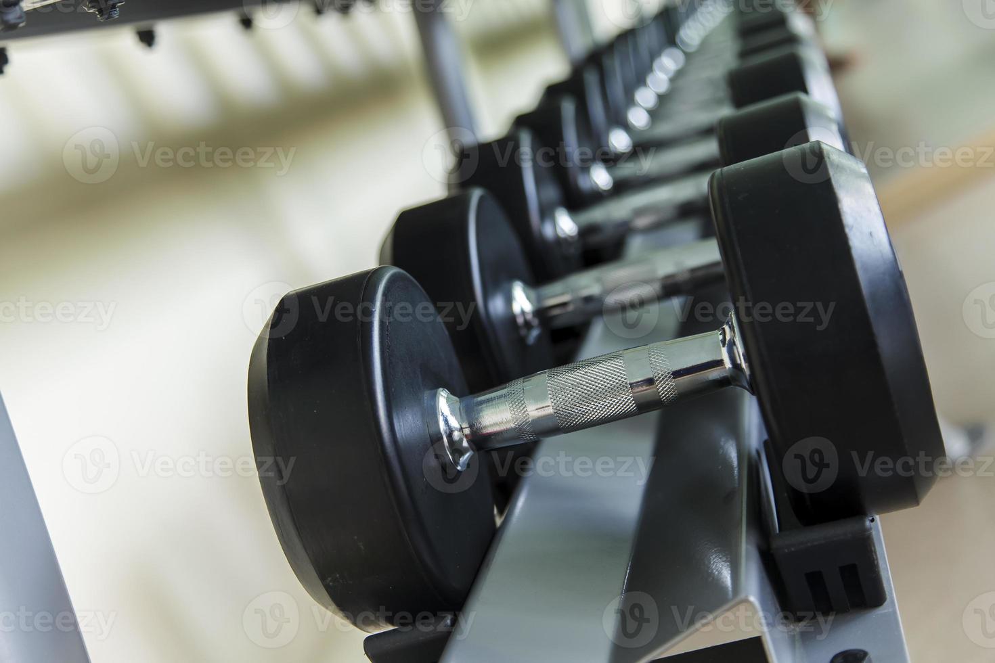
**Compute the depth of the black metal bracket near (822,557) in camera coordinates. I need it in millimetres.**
531

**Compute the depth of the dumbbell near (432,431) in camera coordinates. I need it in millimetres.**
594

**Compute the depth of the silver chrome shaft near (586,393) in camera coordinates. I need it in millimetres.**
597

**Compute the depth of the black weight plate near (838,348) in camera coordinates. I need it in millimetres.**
508

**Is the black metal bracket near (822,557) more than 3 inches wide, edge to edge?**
No.

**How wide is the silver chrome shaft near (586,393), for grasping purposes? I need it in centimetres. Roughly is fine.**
3

